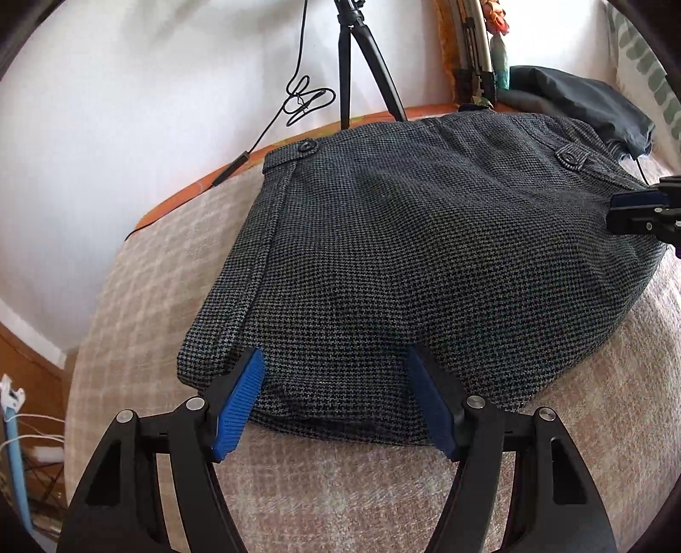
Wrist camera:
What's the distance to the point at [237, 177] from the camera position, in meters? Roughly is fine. 0.32
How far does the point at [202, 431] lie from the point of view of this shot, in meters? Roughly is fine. 0.06
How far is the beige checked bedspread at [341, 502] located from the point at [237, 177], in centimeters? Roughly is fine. 36
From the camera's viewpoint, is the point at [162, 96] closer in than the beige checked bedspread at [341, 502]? no
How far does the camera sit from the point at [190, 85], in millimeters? 270
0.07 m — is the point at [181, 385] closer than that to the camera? no
